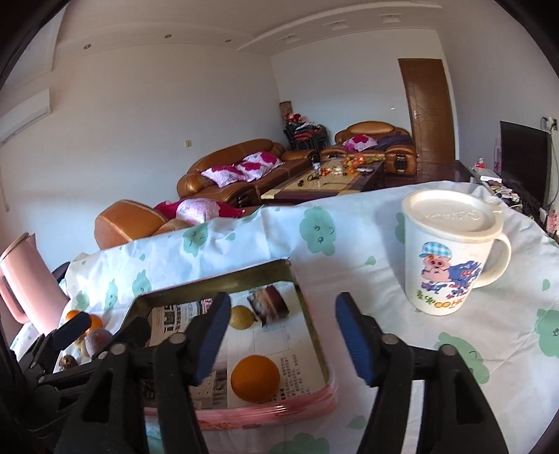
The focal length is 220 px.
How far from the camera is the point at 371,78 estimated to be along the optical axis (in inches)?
114.11

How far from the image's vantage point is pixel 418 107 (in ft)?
9.125

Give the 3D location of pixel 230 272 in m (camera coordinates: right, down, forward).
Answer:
(-0.055, 0.035, 0.226)

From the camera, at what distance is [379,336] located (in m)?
0.074

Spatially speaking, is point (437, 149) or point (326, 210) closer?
point (326, 210)

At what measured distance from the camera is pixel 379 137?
306.4 cm

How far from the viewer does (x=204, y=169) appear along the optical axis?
250.3 centimetres

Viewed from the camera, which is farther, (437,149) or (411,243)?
(437,149)

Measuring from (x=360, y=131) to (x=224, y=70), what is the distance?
2.603 meters

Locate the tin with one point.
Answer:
[297,279]

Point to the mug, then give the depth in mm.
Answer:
(451, 258), 121 mm

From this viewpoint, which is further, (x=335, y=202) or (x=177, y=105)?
(x=177, y=105)

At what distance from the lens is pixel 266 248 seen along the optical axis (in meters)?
0.270

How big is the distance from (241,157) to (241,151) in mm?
149

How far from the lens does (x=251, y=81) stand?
3232mm

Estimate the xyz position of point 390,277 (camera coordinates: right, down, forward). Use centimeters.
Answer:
(12.3, 4.1, 22.0)

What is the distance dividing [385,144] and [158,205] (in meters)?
3.180

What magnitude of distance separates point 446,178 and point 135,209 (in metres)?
3.822

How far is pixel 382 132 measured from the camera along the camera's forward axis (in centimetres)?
305.5
